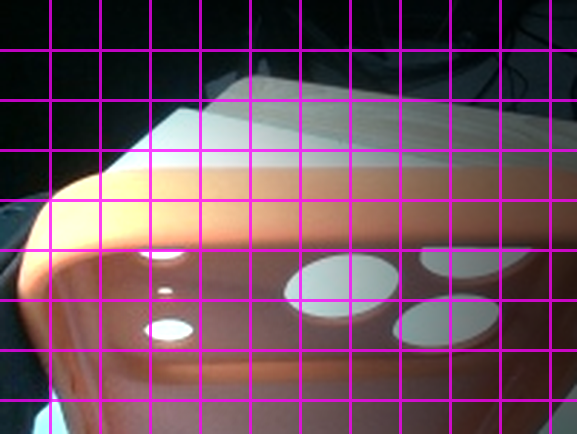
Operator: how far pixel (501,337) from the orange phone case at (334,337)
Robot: Around 23 millimeters, point to point.
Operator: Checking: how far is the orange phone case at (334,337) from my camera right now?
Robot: Its depth is about 86 millimeters.
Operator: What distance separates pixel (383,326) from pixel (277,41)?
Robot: About 1595 millimeters apart.
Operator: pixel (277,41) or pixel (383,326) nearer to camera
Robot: The closer one is pixel (383,326).
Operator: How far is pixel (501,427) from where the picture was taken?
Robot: Close to 100 millimeters.
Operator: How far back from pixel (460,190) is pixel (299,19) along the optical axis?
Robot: It's 1500 millimeters deeper.
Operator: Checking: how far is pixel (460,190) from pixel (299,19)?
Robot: It comes to 1582 millimeters.
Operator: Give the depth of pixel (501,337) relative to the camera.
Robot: Looks like 88 millimeters.
